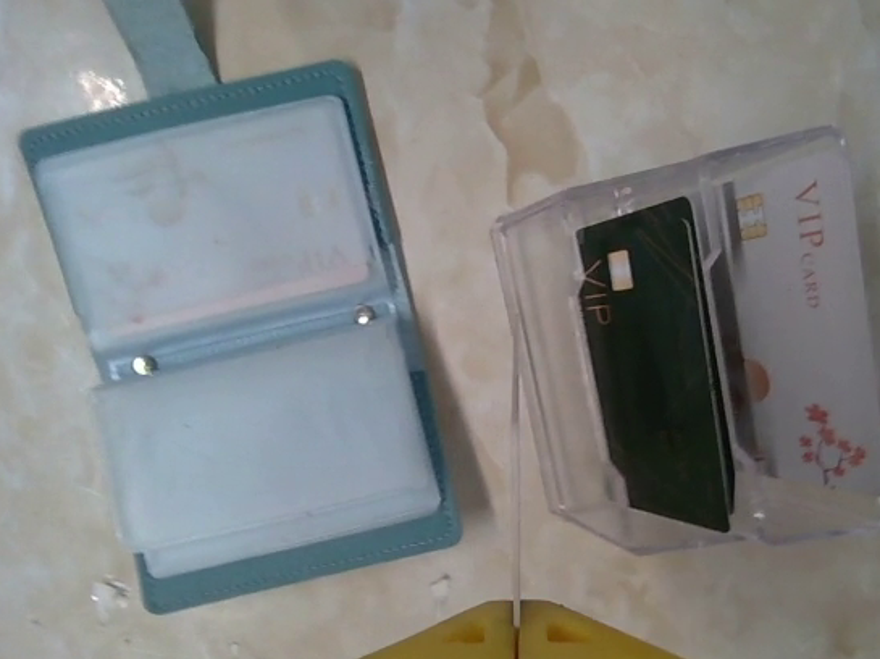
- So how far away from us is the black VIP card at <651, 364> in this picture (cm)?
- That's 18.0 cm.
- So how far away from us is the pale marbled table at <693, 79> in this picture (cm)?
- That's 20.5 cm.
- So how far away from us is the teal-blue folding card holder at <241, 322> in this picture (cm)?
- That's 20.0 cm.
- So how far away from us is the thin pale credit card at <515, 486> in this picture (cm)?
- That's 22.2 cm.
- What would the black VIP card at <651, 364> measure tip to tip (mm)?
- I make the black VIP card at <651, 364> about 89 mm.
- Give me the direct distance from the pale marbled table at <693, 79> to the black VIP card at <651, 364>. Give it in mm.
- 99 mm or so.
